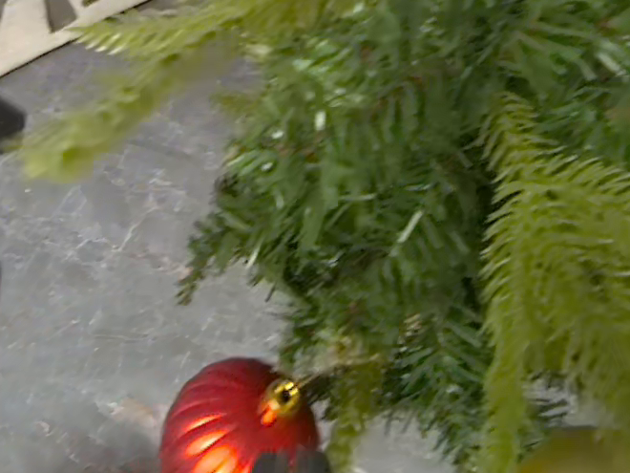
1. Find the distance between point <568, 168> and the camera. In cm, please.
19.5cm
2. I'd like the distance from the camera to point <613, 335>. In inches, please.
6.6in
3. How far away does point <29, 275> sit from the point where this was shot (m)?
0.511m
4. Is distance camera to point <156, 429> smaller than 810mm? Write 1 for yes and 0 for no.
1
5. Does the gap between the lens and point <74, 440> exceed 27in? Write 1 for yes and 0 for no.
0
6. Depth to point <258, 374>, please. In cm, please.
23.6cm
